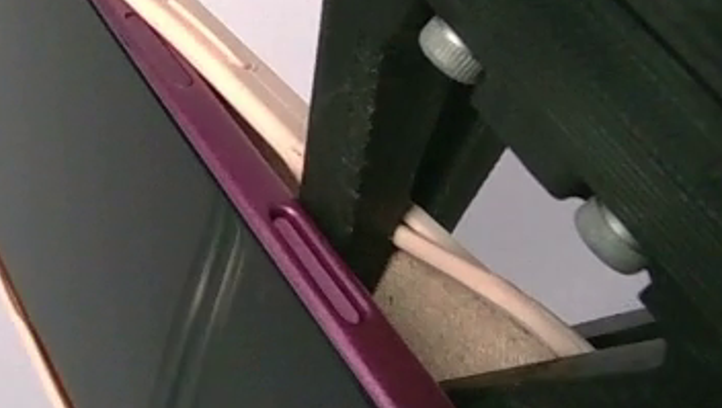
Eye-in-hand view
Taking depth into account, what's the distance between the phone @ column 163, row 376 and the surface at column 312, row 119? roughly 5.1 cm
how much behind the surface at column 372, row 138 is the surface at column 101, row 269 About 4.5 cm.
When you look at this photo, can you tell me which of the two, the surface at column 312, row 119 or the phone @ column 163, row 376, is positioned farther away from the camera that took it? The phone @ column 163, row 376, by depth.
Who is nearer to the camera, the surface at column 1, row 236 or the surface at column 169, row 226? That would be the surface at column 169, row 226.
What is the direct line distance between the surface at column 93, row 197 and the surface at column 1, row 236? approx 4.7 cm
